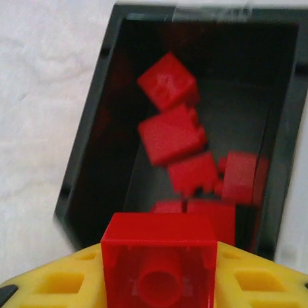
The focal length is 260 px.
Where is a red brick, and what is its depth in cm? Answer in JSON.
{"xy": [159, 260], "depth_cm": 6.8}
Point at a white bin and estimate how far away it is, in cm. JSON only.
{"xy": [306, 198], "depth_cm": 11.8}
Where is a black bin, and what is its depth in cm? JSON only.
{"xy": [89, 165], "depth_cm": 16.4}
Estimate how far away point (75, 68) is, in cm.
26.2
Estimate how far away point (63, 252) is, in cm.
23.5
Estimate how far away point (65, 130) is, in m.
0.254
